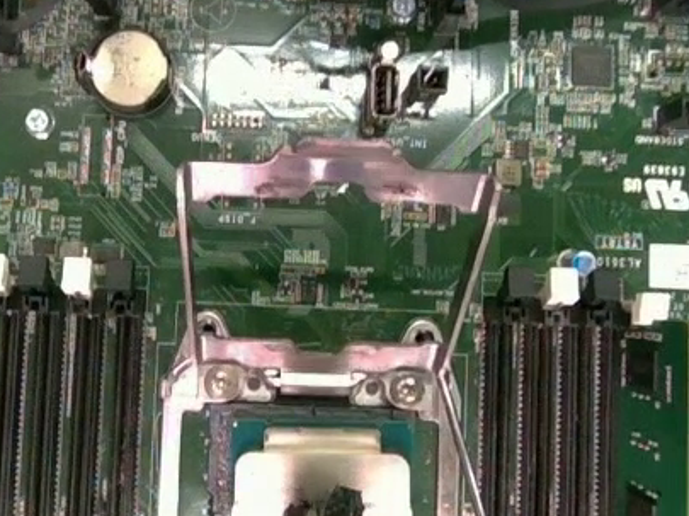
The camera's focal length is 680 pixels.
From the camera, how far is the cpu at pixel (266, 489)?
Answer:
Its depth is about 16.3 cm.
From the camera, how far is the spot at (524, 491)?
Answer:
Its depth is about 17.8 cm.
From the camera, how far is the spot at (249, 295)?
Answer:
Its depth is about 17.6 cm.
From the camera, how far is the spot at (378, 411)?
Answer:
Its depth is about 17.2 cm.
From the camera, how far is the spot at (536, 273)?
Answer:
Its depth is about 18.4 cm.
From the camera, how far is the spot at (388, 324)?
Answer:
Its depth is about 17.9 cm.
